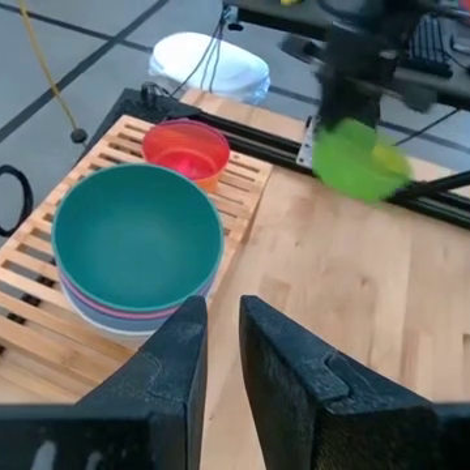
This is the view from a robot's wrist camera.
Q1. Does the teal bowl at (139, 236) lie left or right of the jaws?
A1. left

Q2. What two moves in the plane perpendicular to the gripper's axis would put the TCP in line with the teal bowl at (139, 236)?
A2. left by 63 mm; down by 88 mm

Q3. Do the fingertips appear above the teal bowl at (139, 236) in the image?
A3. no

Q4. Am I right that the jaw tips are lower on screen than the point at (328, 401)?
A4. no

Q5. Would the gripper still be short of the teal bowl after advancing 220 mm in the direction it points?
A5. yes

